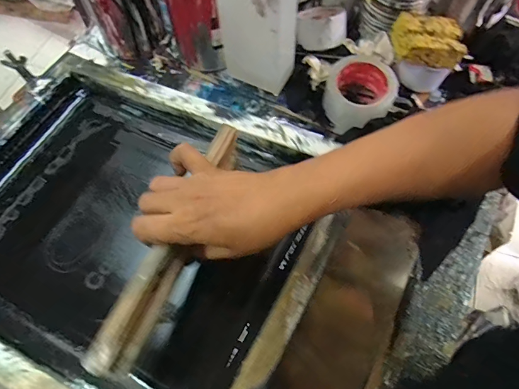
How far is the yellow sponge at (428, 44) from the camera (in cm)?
54.8
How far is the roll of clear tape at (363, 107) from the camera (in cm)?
55.9
